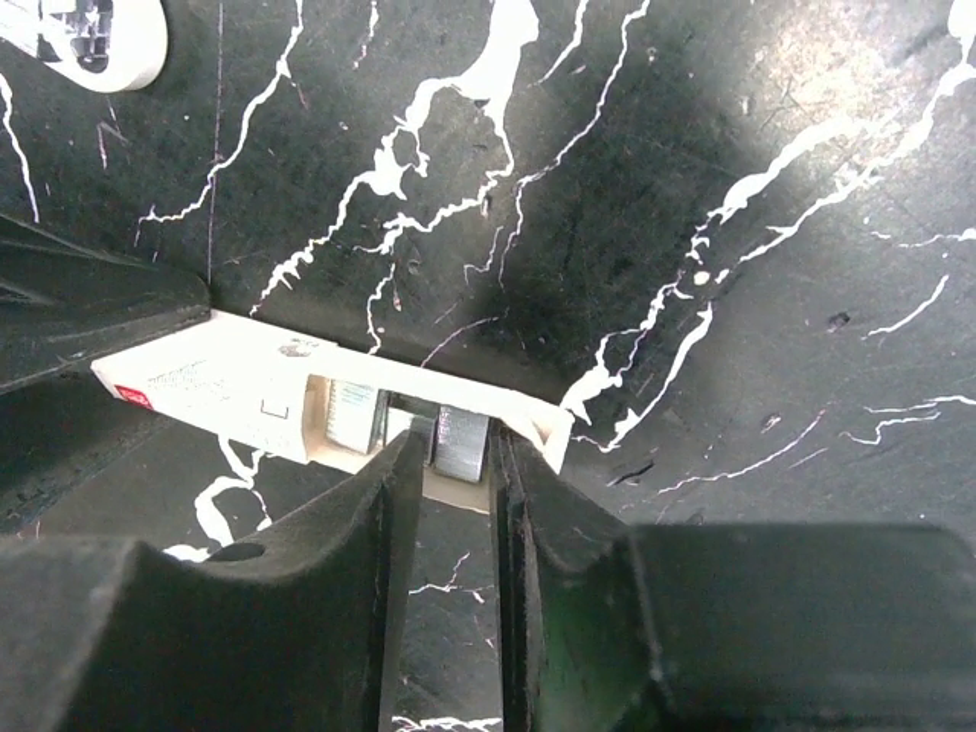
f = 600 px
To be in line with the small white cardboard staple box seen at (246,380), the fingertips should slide 48 mm left.
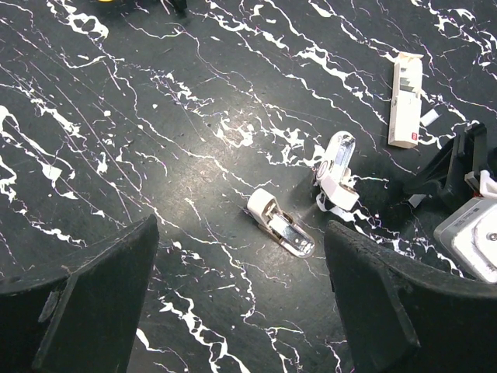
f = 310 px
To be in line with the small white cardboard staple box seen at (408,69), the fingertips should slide 196 mm right.
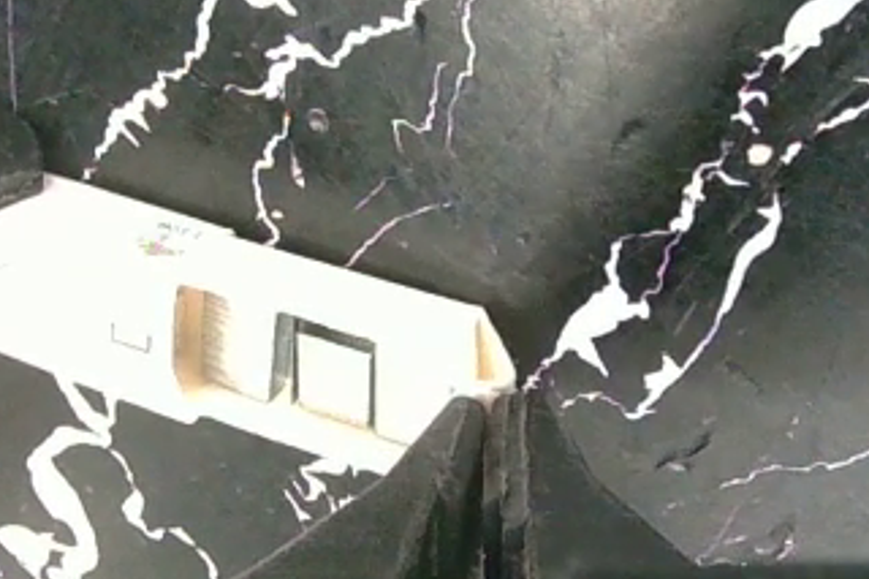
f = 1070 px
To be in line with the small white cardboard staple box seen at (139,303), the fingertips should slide 51 mm left.
